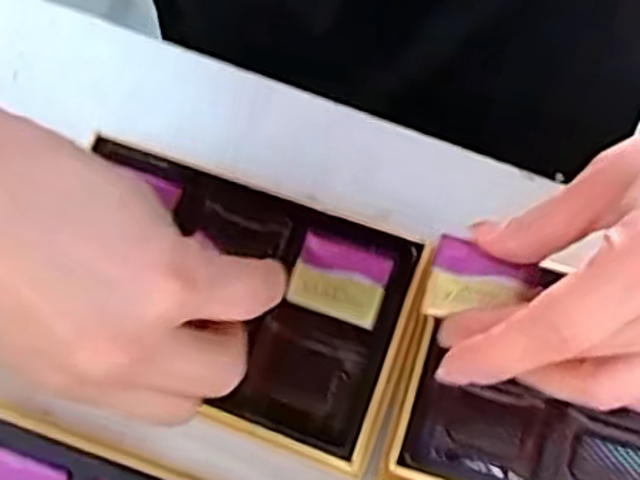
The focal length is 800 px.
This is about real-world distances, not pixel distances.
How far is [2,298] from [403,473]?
6.58 inches

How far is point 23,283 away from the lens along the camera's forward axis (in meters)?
0.229

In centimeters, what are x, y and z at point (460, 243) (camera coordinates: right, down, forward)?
(5.2, 0.1, 30.2)

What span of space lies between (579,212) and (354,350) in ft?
0.363

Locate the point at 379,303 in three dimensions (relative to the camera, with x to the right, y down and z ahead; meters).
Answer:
(0.025, 0.026, 0.340)

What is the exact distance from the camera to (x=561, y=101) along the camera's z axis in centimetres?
48.8

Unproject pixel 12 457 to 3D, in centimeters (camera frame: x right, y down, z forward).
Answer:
(-12.3, 8.7, 32.4)

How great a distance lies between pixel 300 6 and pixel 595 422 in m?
0.270

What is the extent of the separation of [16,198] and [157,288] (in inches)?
1.86

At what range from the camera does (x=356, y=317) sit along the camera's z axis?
1.111 ft

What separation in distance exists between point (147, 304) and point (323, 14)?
271mm

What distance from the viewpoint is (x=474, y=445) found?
0.324 meters

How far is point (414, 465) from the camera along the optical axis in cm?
32.1

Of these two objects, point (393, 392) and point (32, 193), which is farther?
point (393, 392)

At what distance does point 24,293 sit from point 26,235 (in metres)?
0.019

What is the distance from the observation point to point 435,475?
0.320 m

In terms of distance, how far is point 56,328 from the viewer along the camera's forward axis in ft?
0.767

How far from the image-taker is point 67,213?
22.6 cm

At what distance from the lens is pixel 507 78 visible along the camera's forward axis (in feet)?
1.565
